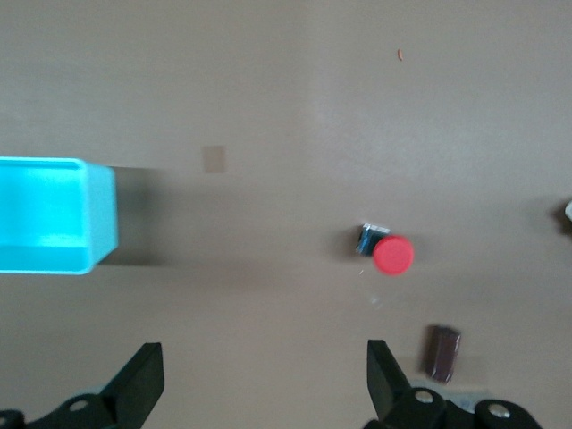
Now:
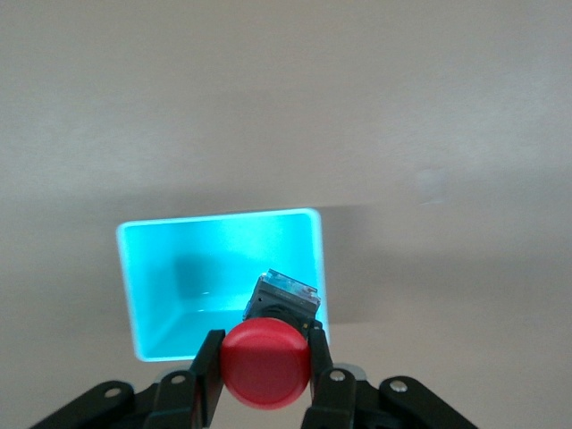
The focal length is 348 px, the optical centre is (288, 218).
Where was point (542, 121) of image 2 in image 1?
[302, 114]
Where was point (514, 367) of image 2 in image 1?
[283, 311]
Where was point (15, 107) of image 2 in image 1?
out of view
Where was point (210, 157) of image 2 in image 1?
[36, 115]
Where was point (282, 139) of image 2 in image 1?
[97, 107]
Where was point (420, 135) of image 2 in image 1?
[208, 115]
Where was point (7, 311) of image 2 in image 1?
out of view
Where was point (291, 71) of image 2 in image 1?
[105, 52]
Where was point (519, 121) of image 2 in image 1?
[285, 112]
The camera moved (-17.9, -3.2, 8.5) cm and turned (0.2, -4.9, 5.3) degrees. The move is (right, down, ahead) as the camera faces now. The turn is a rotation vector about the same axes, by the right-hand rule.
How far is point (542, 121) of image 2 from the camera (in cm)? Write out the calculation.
Same point in image 1: (302, 114)
Lens distortion: small
Corrected for the turn = (302, 114) rotated by (-0.2, 4.9, -5.3) degrees = (322, 112)
Shift in x = 322 - 542 = -220 px
Pixels from centre = 322 - 288 = 34 px
Depth = (focal length * move right - pixels from centre * move ahead) / shift = (348 * (-17.9) - 34 * 8.5) / (-220) = (-6229.2 - 289) / (-220) = -6518.2 / (-220) = 29.6 cm
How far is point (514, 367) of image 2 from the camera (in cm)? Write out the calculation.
Same point in image 1: (283, 311)
Lens distortion: small
Corrected for the turn = (283, 311) rotated by (-0.2, 4.9, -5.3) degrees = (321, 311)
Shift in x = 321 - 514 = -193 px
Pixels from centre = 321 - 288 = 33 px
Depth = (focal length * move right - pixels from centre * move ahead) / shift = (348 * (-17.9) - 33 * 8.5) / (-193) = (-6229.2 - 280.5) / (-193) = -6509.7 / (-193) = 33.7 cm
